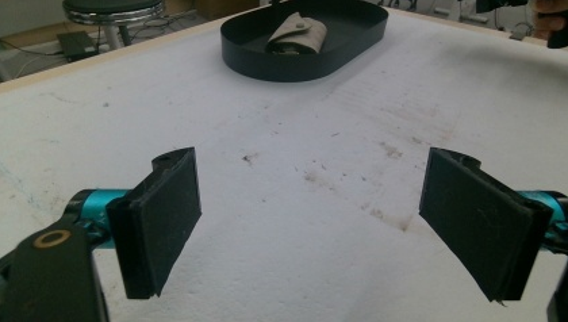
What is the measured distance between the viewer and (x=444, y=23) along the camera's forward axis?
0.533m

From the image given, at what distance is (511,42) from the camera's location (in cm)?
47.2

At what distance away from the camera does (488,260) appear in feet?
0.244

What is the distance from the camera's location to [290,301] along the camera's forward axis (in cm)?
14.6

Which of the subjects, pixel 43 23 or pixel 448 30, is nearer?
pixel 448 30

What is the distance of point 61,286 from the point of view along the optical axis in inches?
1.97

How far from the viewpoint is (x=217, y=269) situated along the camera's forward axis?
157mm

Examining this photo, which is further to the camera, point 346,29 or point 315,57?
point 346,29

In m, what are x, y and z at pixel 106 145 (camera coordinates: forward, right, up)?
(0.231, -0.140, 0.012)

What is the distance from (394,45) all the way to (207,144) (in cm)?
34.2

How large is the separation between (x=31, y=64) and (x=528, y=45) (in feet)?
7.483

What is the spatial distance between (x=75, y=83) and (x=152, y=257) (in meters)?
0.316

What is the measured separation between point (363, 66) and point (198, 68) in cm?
20.1

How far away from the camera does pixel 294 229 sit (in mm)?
178

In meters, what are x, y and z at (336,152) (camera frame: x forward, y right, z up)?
(0.235, 0.042, 0.007)

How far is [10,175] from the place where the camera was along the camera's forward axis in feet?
0.664

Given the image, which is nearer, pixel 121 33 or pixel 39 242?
pixel 39 242

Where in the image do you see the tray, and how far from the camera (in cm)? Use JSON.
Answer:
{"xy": [302, 62], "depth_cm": 31.1}
